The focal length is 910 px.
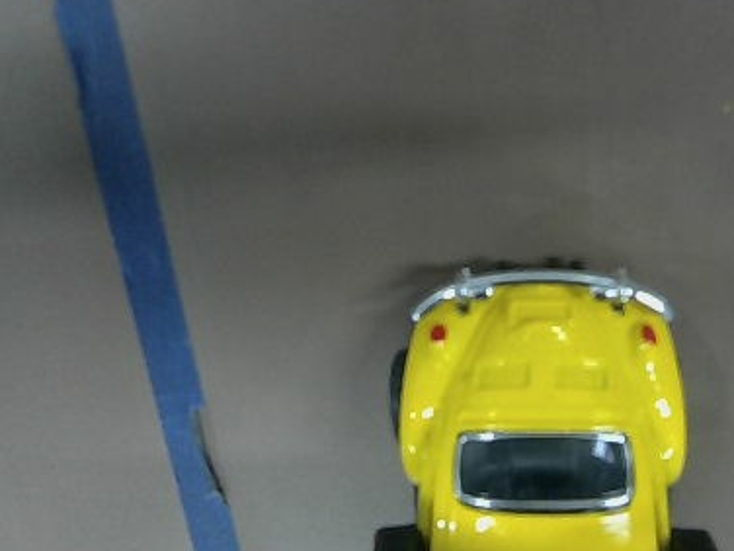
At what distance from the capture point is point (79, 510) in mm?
200

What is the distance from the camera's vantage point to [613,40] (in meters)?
0.136

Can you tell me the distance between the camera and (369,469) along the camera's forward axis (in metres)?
0.180

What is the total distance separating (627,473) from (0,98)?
0.121 m

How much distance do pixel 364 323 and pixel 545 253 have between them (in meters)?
0.036

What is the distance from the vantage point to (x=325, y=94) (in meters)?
0.150

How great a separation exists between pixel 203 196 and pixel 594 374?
74 millimetres

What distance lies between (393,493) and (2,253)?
87 millimetres

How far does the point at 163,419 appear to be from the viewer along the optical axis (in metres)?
0.185

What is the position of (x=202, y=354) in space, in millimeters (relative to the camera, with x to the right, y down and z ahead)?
(-31, 15, 177)

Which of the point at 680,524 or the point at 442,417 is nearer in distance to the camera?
the point at 442,417

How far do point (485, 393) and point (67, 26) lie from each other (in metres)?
0.091

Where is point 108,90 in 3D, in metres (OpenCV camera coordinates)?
(-0.043, -0.031, 0.158)

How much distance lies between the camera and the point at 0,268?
0.583 feet

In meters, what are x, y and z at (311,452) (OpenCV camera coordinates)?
(-0.011, 0.035, 0.181)

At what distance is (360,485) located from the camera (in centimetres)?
18.2

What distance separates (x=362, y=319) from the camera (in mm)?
166

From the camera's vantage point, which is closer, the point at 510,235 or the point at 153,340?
the point at 510,235

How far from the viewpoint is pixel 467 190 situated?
0.497 ft

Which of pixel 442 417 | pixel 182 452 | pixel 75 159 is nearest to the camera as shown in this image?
pixel 442 417

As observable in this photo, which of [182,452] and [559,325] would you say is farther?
[182,452]

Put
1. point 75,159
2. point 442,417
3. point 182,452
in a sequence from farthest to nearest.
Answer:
point 182,452 > point 75,159 > point 442,417
